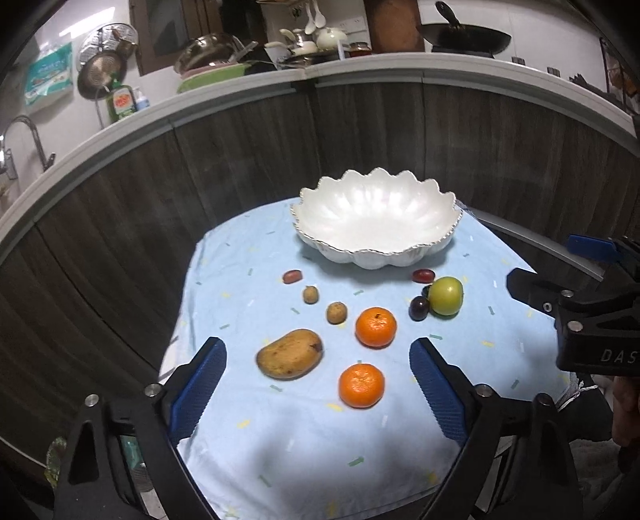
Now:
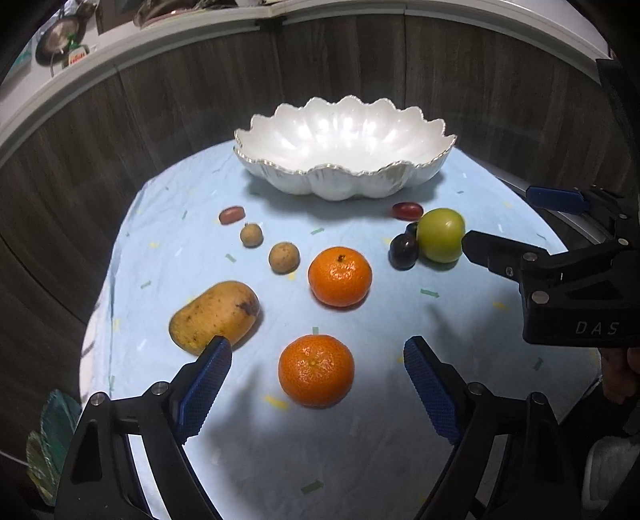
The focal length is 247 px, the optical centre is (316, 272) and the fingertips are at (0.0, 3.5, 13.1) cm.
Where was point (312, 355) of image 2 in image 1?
[361, 375]
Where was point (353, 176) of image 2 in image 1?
[385, 255]
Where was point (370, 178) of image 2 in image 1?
[397, 256]
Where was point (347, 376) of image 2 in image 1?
[381, 388]
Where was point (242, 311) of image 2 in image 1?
[314, 349]
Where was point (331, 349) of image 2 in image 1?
[372, 371]
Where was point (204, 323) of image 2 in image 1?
[287, 356]
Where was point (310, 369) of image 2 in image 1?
[359, 383]
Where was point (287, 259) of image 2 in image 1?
[340, 314]
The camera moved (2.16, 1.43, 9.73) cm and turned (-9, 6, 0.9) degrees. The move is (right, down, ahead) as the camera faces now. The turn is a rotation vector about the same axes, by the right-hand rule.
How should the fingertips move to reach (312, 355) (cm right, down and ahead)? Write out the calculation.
In image 1: (361, 375)
Lens distortion: too large to triangulate
Depth ≈ 13.0 cm
Right of the camera ≈ -0.2 cm
Down from the camera ≈ 4.6 cm
Offset = (right, down, depth) - fingertips = (-0.2, 4.6, 13.0) - (0.0, 3.5, 13.1) = (-0.2, 1.1, -0.1) cm
Between the fingers? maybe
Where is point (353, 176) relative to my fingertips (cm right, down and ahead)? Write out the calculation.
In image 1: (385, 255)
Lens distortion: too large to triangulate
Depth ≈ 19.8 cm
Right of the camera ≈ 3.1 cm
Down from the camera ≈ -8.2 cm
Offset = (right, down, depth) - fingertips = (3.1, -8.2, 19.8) - (0.0, 3.5, 13.1) = (3.1, -11.7, 6.7) cm
Between the fingers? no
